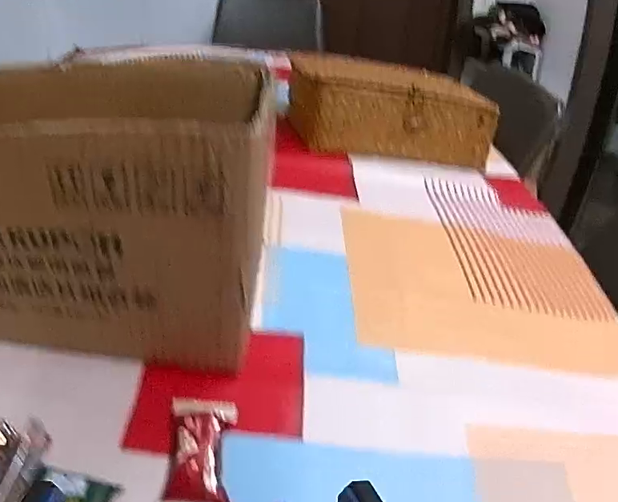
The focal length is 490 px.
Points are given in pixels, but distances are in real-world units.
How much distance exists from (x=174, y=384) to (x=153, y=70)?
21.0cm

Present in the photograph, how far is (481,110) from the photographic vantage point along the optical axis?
589 mm

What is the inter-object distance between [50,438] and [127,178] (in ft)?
0.47

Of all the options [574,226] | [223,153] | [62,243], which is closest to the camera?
[223,153]

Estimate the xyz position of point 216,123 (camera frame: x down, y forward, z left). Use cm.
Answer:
(-9.0, 33.5, 6.1)

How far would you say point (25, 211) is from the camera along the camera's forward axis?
0.21 m

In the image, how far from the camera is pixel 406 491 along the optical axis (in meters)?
0.23

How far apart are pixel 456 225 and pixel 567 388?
211mm

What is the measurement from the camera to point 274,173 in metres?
0.52

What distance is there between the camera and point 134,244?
225mm

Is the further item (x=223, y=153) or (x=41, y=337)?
(x=41, y=337)

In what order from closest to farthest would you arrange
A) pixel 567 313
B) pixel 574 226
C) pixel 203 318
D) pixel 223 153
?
pixel 223 153 → pixel 203 318 → pixel 567 313 → pixel 574 226

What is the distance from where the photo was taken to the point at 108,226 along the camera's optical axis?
0.715 feet

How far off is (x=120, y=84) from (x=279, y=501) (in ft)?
0.94

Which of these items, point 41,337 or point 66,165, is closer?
point 66,165

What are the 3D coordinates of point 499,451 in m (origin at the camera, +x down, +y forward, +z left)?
(0.110, 0.262, -0.119)

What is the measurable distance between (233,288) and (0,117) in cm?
25.0

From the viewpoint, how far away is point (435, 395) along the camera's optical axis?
29.2cm

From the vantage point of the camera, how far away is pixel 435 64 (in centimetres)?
238.5

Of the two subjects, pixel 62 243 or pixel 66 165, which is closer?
pixel 66 165

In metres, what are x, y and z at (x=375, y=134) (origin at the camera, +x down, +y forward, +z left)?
(-0.140, 0.583, -0.082)

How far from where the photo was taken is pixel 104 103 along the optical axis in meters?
0.32

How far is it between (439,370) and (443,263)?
0.434ft
